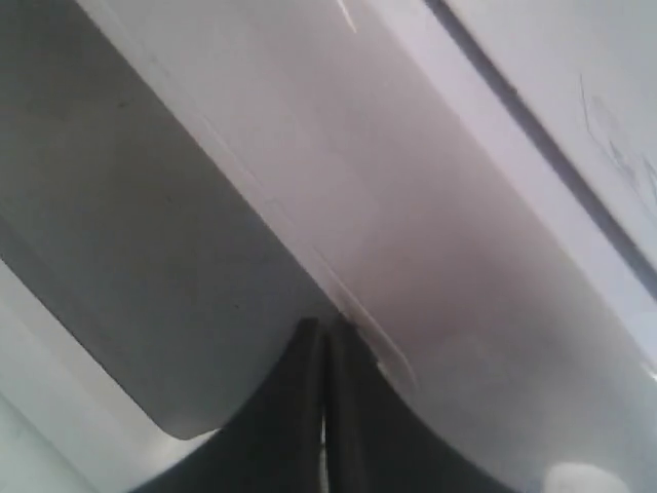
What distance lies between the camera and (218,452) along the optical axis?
0.219 feet

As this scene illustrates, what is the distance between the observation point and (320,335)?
0.358ft

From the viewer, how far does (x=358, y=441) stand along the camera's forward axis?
71 mm

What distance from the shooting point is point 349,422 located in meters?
0.08

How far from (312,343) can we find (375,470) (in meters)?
0.04

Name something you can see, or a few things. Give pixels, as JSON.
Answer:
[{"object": "dark window", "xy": [113, 236]}, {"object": "door", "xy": [442, 266]}]

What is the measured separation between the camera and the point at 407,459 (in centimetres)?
6.6

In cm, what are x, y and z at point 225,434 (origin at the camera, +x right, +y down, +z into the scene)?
(-1.4, 3.0, 7.2)

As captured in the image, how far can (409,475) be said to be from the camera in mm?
62

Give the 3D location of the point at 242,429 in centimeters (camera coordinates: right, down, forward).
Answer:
(-1.2, 3.0, 7.3)

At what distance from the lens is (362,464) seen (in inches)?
2.54

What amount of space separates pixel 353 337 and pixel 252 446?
1.66 inches

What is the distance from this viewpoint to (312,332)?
0.358 ft
